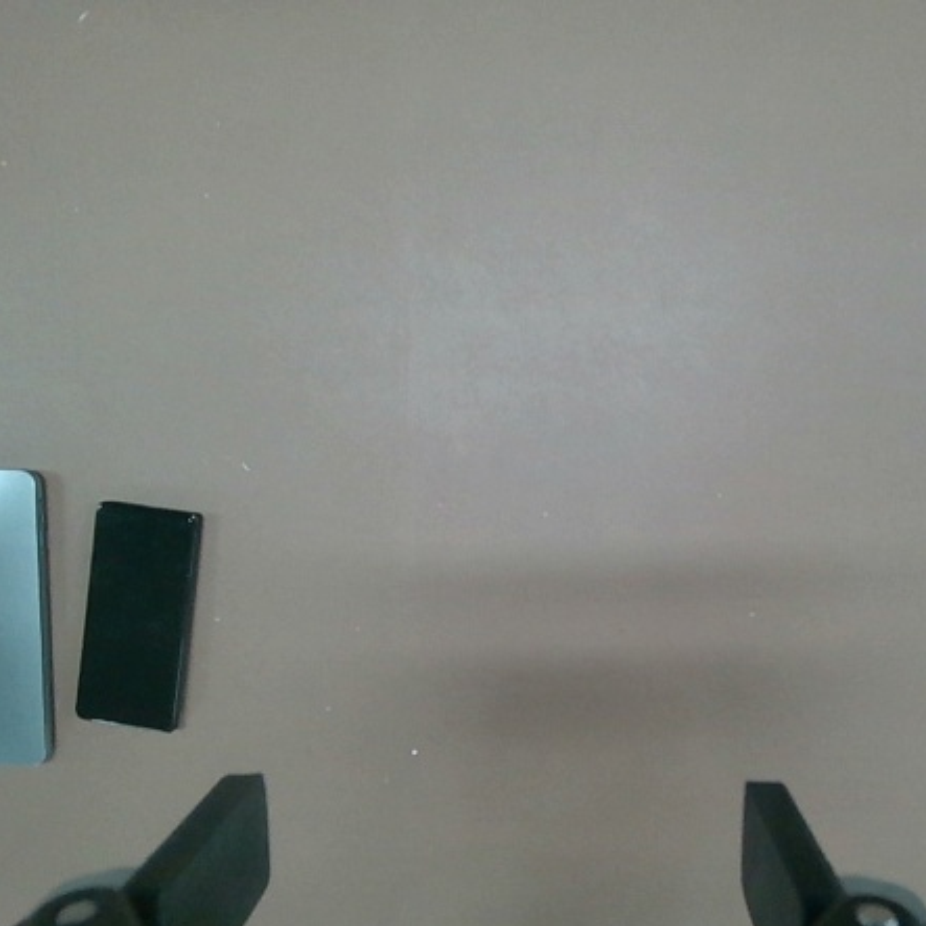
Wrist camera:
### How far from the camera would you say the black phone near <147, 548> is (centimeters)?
roughly 56.0 centimeters

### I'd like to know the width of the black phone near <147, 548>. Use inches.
roughly 3.0 inches

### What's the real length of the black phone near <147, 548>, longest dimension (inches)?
roughly 6.1 inches

